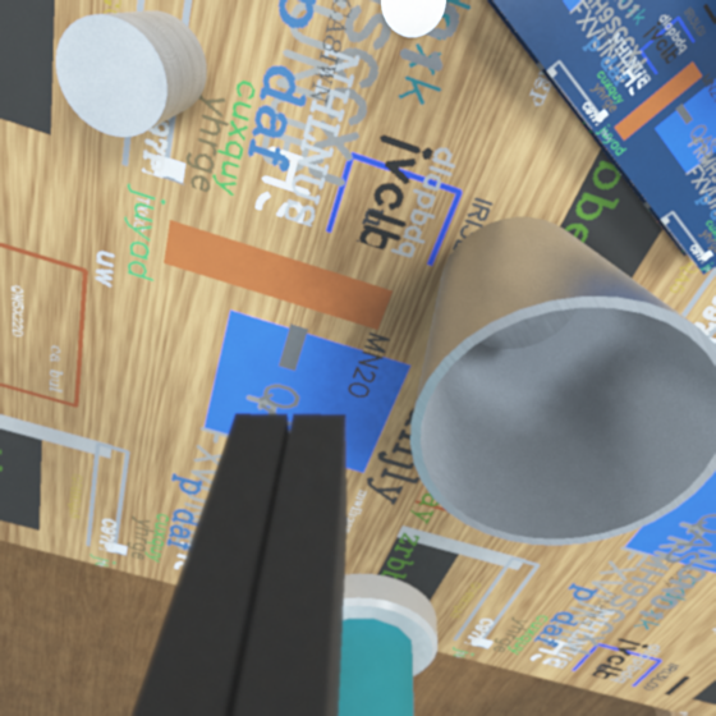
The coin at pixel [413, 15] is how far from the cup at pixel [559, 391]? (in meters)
approx. 0.149 m
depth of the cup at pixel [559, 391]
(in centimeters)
approx. 23.7 cm
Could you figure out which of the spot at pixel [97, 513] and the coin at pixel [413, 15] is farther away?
the spot at pixel [97, 513]
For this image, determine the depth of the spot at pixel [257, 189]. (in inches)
approx. 9.4 in
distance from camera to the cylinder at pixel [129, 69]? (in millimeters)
approx. 179 mm
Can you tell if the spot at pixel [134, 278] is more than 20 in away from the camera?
no
